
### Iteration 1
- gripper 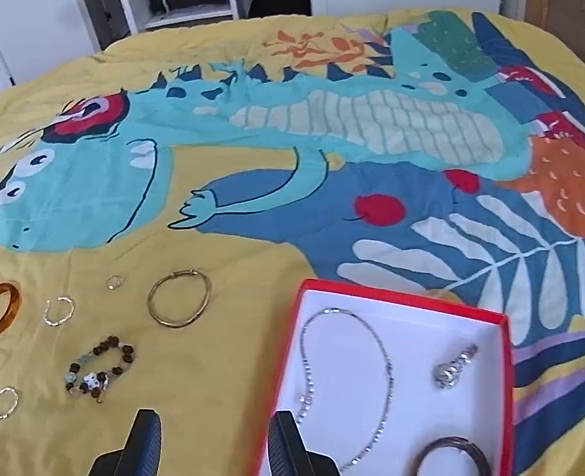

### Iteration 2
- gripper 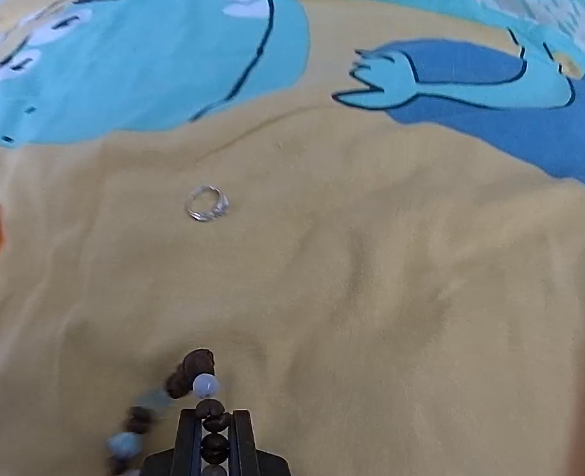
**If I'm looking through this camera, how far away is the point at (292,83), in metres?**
0.24 m.

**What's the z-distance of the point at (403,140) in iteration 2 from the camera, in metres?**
0.20 m.

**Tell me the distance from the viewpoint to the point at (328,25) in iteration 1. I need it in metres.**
0.97 m.

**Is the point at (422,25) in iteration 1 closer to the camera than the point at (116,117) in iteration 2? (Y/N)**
N.

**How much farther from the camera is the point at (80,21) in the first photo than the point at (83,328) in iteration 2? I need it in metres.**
1.28 m.

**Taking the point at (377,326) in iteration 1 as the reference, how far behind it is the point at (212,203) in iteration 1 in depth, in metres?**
0.12 m.

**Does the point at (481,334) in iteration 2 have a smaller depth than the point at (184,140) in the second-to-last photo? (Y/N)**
Y.

